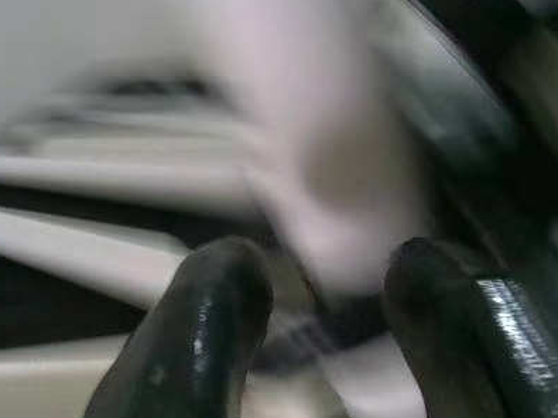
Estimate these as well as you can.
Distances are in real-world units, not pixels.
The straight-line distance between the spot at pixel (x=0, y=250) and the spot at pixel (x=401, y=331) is 39.0cm.
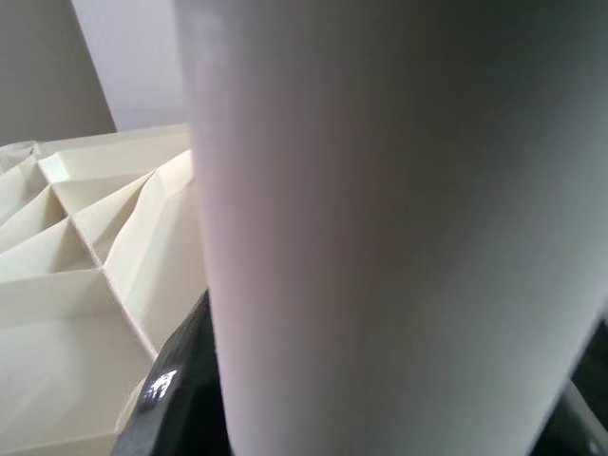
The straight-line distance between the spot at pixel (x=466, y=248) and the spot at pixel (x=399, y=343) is 1.6cm.
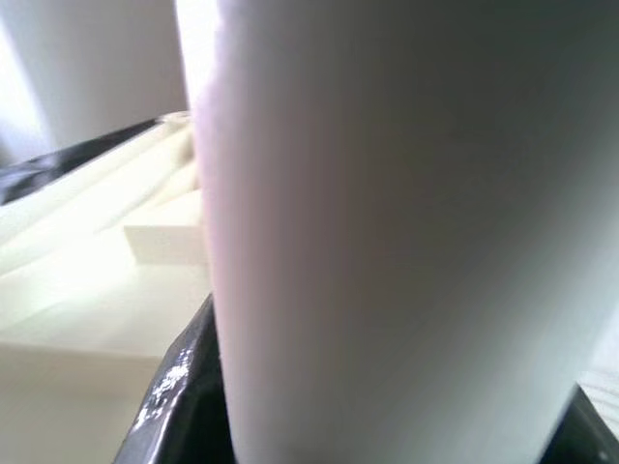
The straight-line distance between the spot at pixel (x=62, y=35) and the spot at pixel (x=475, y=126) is 98.5cm.
